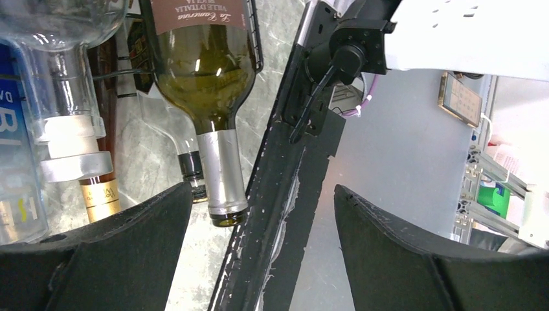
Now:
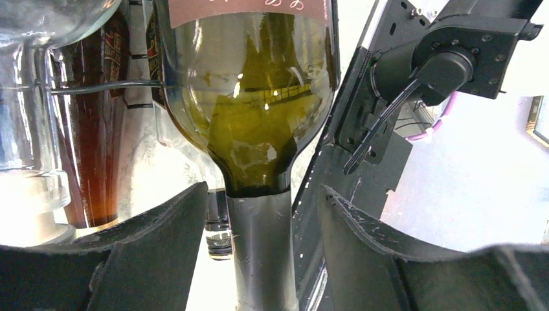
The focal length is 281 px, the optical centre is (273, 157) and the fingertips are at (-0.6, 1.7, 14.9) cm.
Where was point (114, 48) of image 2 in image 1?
[106, 52]
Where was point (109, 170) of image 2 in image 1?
[108, 141]
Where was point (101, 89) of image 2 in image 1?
[108, 77]
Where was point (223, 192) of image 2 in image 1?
[195, 148]
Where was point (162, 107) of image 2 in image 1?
[145, 92]
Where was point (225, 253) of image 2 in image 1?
[200, 197]
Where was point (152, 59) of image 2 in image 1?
[134, 58]
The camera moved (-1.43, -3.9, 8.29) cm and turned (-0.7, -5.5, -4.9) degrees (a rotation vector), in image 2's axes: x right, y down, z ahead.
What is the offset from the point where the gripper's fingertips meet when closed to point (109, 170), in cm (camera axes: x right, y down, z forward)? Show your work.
Match in image 1: (108, 141)
Lens distortion: small
Corrected for the turn = (108, 141) rotated by (0.7, 5.5, 4.9) degrees = (144, 126)
Disparity in y = 126 − 170 = -44 px
Pixels from centre = 126 − 157 = -31 px
Depth = (focal length × move down − pixels from centre × move ahead) / disparity = (281 × (-3.9) − (-31) × 8.29) / (-44) = (-1095.9 − (-256.99)) / (-44) = -838.91 / (-44) = 19.1 cm
Right of the camera = (x − centre x) × depth / focal length = (109 − 273) × 19.1 / 281 = -11.1 cm
Down from the camera = (y − centre y) × depth / focal length = (170 − 157) × 19.1 / 281 = 0.9 cm
Offset = (right, down, depth) − fingertips = (-11.1, 0.9, 19.1) − (-0.6, 1.7, 14.9) = (-10.5, -0.8, 4.2) cm
Between the fingers? no
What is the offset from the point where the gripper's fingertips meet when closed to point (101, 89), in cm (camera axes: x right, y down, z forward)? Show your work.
Match in image 1: (108, 77)
Lens distortion: small
Corrected for the turn = (108, 77) rotated by (0.7, 5.5, 4.9) degrees = (149, 65)
Disparity in x = 149 − 101 = 48 px
Pixels from centre = 149 − 273 = -124 px
Depth = (focal length × move right − pixels from centre × move ahead) / disparity = (281 × (-1.43) − (-124) × 8.29) / 48 = (-401.83 − (-1027.96)) / 48 = 626.13 / 48 = 13.0 cm
Right of the camera = (x − centre x) × depth / focal length = (101 − 273) × 13.0 / 281 = -8.0 cm
Down from the camera = (y − centre y) × depth / focal length = (89 − 157) × 13.0 / 281 = -3.1 cm
Offset = (right, down, depth) − fingertips = (-8.0, -3.1, 13.0) − (-0.6, 1.7, 14.9) = (-7.4, -4.8, -1.9) cm
Between the fingers? no
